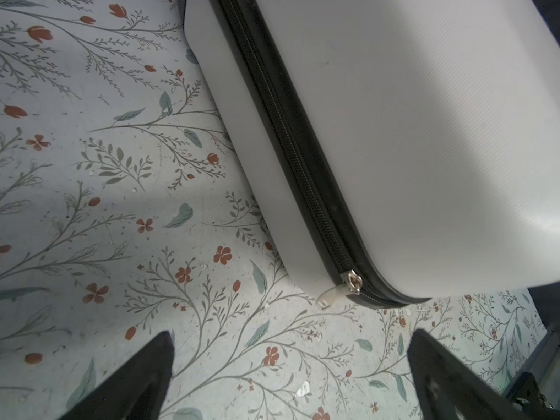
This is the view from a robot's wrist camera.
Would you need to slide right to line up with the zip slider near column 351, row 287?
Yes
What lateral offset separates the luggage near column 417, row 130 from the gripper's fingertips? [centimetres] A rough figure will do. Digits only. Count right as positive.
6
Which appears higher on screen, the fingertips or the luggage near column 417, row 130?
The luggage near column 417, row 130
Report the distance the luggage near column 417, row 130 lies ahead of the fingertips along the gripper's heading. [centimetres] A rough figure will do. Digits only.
4
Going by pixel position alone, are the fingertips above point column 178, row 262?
No
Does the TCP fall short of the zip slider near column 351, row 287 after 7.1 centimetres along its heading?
No
